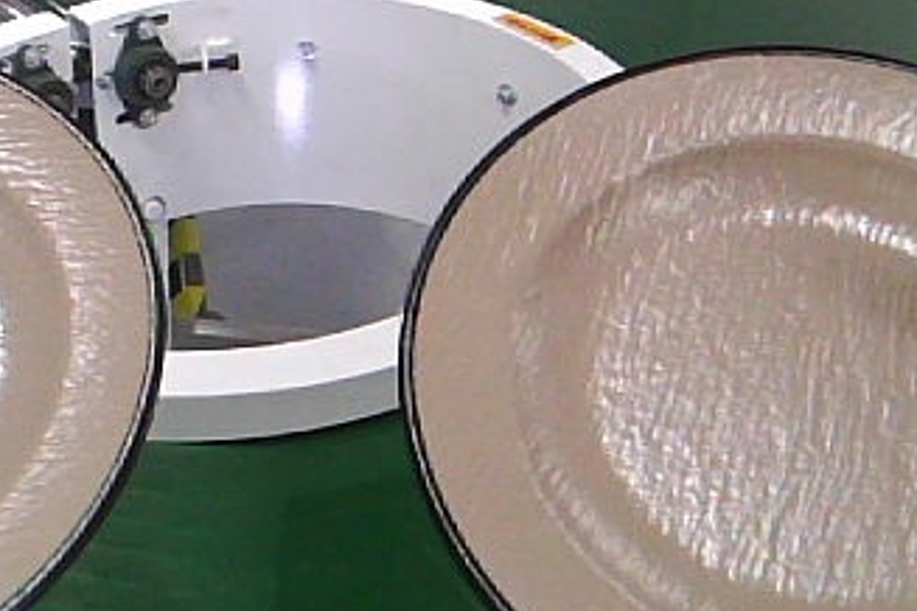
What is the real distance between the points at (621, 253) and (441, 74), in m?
0.832
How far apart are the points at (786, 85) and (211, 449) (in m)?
0.425
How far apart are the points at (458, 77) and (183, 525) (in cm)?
62.5
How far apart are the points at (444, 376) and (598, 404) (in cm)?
4.8
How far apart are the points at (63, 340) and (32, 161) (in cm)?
6.6
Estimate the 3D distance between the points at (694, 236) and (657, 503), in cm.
9.0
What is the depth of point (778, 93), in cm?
44.9
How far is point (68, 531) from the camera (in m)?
0.381
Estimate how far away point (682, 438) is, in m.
0.399
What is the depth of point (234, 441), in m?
0.767
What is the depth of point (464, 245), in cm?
42.8
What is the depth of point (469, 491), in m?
0.377
